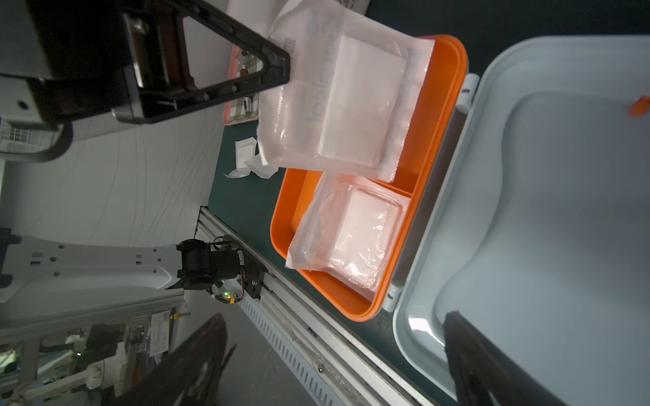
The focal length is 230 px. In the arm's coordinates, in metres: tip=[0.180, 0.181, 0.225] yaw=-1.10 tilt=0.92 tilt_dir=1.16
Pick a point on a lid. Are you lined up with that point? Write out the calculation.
Lid: pixel (533, 255)
Spot straight below the gripper: (425, 292)
Offset right in the image: about 0.069 m
Offset up in the image: about 0.028 m
Image right, in the arm's axes = (cos(yaw), sin(yaw)) = (cos(-1.10), sin(-1.10)) = (0.454, -0.891)
Image up, in the arm's axes = (-sin(yaw), cos(yaw)) = (0.891, 0.454)
Move = offset right * image right + offset up * image up = 0.069 * (0.454, -0.891) + 0.028 * (0.891, 0.454) = (0.056, -0.049) m
New position = tip + move = (0.180, 0.181) + (0.056, -0.049) = (0.236, 0.132) m
Length of the move = sqrt(0.056^2 + (-0.049)^2) = 0.074 m
Lined up (within 0.02 m)? 0.074 >= 0.02, so no
